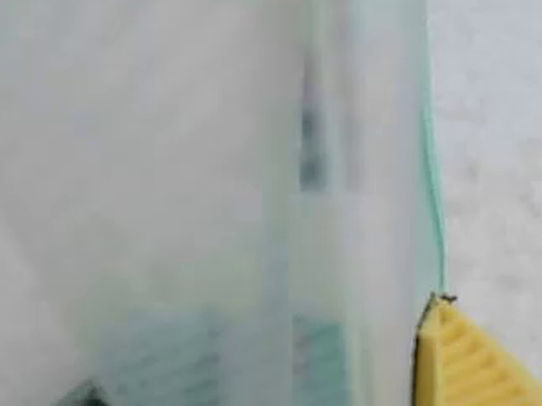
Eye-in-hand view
The estimated depth of pixel column 494, row 242 from the camera is 250 mm.
Pixel column 56, row 341 sits 223 mm from the camera.
When pixel column 475, row 123 and pixel column 539, row 9 are compared by distance to the camera, the closer is pixel column 475, row 123.
The distance between the lens and pixel column 500, row 321 is 231 mm.
From where the picture was taken, pixel column 505, row 88 is about 296 mm away.
